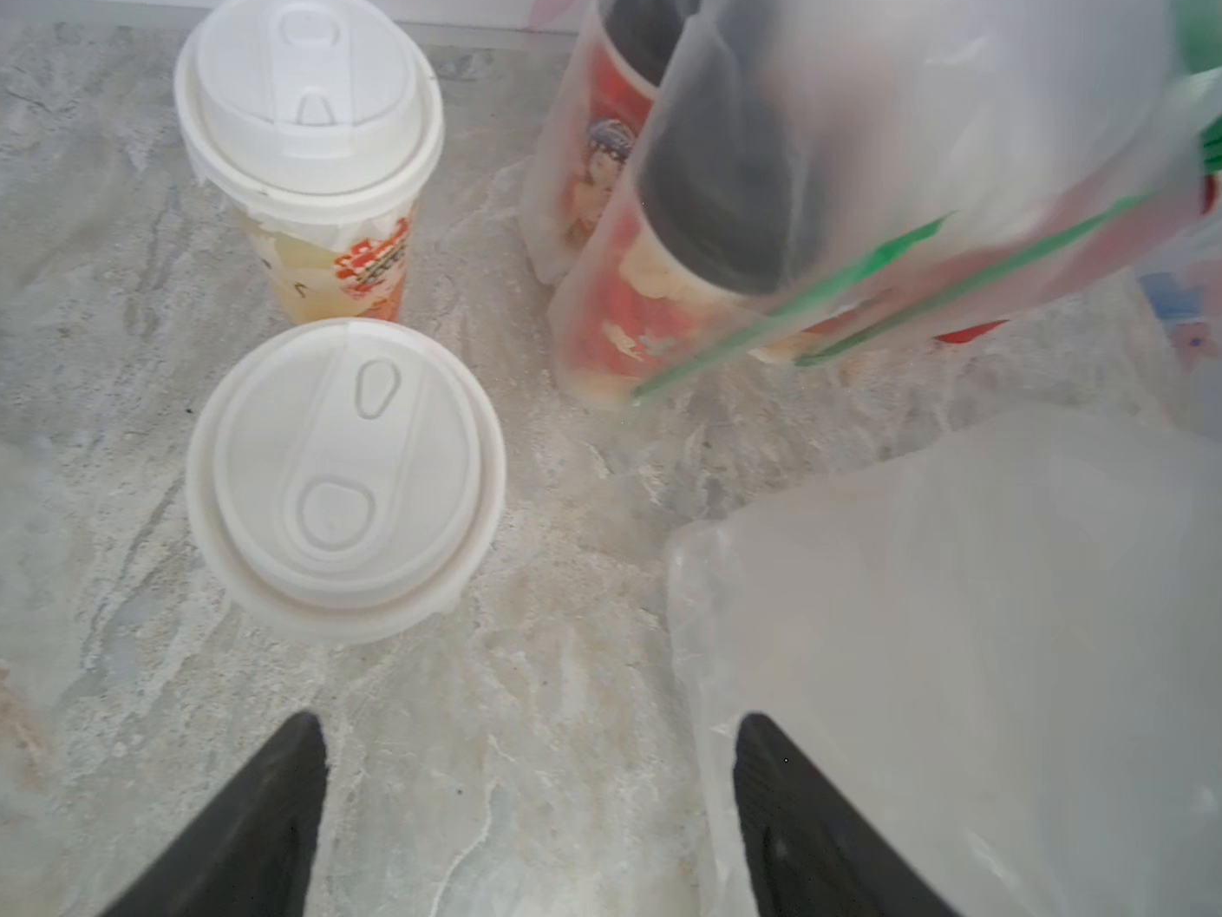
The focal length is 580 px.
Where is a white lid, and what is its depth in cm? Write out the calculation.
Pixel: (346, 455)
Endpoints: (187, 480), (504, 480)
Size in pixels = 504 − 187 = 317 px
True size ≈ 8.6 cm
Distance = focal length × true size / size in pixels = 580 × 8.6 / 317 = 15.7 cm
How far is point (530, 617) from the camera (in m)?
0.332
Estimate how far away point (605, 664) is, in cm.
33.4
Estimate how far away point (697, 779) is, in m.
0.327
